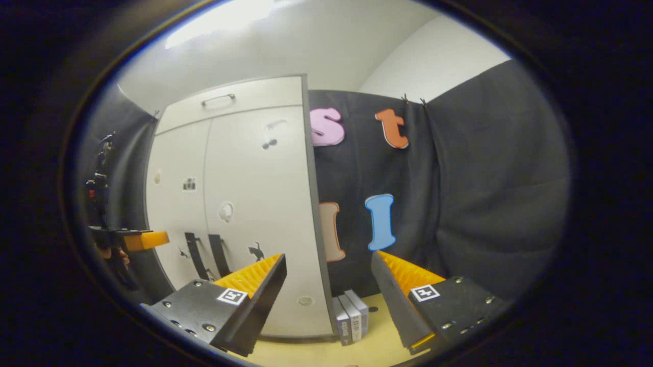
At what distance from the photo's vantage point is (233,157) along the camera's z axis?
1.034 feet

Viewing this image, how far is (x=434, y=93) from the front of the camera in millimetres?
898

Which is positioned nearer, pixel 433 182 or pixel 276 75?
pixel 276 75

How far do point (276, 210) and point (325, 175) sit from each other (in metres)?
0.378

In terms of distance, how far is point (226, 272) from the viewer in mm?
252

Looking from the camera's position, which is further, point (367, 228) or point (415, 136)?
point (415, 136)

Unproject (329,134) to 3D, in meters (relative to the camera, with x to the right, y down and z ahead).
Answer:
(0.008, -0.264, 0.687)

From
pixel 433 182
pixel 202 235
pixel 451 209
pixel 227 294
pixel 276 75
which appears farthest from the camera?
pixel 433 182

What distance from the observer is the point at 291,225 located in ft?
1.043

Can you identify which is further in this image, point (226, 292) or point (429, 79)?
point (429, 79)

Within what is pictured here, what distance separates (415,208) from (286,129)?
681 mm

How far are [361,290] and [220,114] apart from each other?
985 mm

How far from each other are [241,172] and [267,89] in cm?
28.3

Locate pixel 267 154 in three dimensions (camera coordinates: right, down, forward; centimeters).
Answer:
(-13.0, -7.9, 32.8)

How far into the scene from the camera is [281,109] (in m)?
0.351

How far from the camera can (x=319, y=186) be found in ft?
2.170

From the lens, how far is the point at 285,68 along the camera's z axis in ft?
5.107

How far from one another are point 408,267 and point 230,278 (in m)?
0.136

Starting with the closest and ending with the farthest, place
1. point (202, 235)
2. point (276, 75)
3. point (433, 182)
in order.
point (202, 235), point (276, 75), point (433, 182)

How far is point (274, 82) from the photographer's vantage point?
373mm

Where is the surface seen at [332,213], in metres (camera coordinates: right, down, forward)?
(0.022, 0.121, 0.659)

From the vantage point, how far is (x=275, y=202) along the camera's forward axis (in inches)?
12.56

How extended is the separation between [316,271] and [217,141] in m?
0.407
